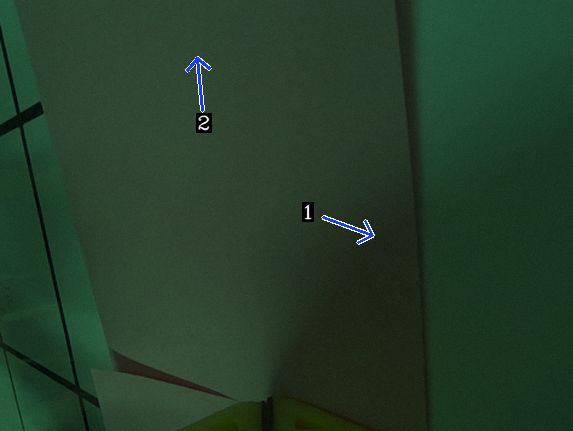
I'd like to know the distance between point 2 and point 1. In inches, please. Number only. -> 1.9
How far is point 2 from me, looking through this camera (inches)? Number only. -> 3.6
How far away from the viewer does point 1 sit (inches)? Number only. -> 2.8
